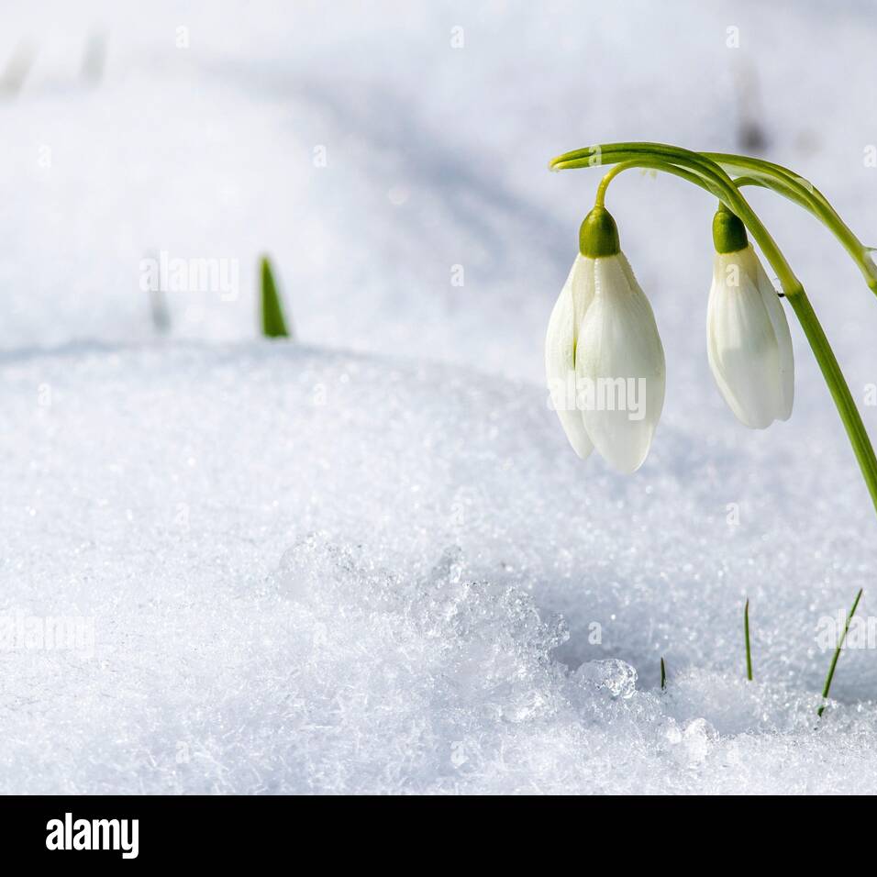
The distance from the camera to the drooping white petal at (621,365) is 17.4cm.
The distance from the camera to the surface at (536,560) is 23.0cm.
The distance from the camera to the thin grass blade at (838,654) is 20.5cm.
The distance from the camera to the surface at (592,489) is 24.6cm.
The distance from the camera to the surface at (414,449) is 24.5cm.
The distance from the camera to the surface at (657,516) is 24.4cm.
